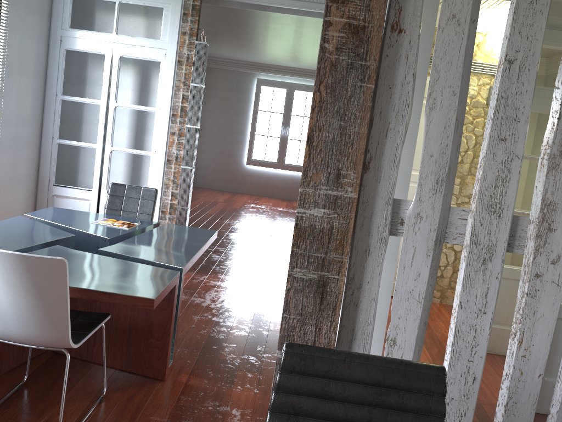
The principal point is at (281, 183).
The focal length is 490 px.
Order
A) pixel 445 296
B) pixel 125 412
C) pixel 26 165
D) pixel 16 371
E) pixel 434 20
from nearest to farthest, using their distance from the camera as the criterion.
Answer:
pixel 434 20
pixel 125 412
pixel 16 371
pixel 26 165
pixel 445 296

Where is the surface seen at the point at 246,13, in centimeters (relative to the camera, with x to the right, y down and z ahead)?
(-45, -221, 630)

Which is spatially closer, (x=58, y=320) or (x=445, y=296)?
(x=58, y=320)

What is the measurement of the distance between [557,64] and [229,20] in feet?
14.5

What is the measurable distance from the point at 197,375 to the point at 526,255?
7.17ft

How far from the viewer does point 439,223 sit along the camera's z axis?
4.96 ft

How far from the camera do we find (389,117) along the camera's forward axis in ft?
4.86

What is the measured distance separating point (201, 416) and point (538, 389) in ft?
5.67

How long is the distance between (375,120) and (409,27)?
29 centimetres

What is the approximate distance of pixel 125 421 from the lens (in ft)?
8.09

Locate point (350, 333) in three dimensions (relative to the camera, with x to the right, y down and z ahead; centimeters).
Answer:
(22, 48, 156)

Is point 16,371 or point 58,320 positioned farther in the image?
point 16,371

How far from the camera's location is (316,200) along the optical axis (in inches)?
58.2

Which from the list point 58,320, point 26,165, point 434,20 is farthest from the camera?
point 26,165

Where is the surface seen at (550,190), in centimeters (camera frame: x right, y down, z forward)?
(82, 2, 148)

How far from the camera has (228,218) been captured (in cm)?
810

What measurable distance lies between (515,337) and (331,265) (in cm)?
63

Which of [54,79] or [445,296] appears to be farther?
[445,296]

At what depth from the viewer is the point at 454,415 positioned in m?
1.57

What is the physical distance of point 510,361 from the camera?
1547mm

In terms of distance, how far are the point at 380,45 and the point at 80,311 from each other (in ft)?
6.95

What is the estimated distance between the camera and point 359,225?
152 centimetres

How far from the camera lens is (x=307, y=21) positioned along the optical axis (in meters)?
6.28
